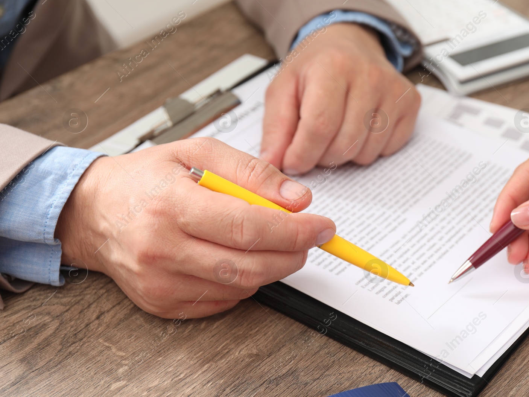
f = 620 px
Input: Going by depth from the camera, is the spot at pixel column 189, row 241 the nearer one relative to the spot at pixel column 518, row 70?
1: Yes
2: No
Output: 1
Input: Straight-line distance, the white document seen at column 421, row 239 to the yellow ballpoint pen seen at column 327, row 246?
1: 32cm
2: 3cm
3: 15cm
4: 7cm
Output: 4
Input: How distant is the spot at pixel column 189, row 241 from the spot at pixel column 146, row 324?
1: 3cm
2: 6cm
Output: 2
Input: Any idea how far the spot at pixel column 518, row 70 is from the spot at pixel column 417, row 254?
1: 90cm
2: 10cm
3: 43cm
4: 21cm
Output: 4
Input: How far does the white document seen at column 421, row 239 lie from the point of view of this shot?
1: 35cm
2: 23cm
Output: 1
Input: What's the depth to the yellow ballpoint pen seen at column 327, row 246?
1: 31cm
2: 16cm
3: 60cm
Output: 1
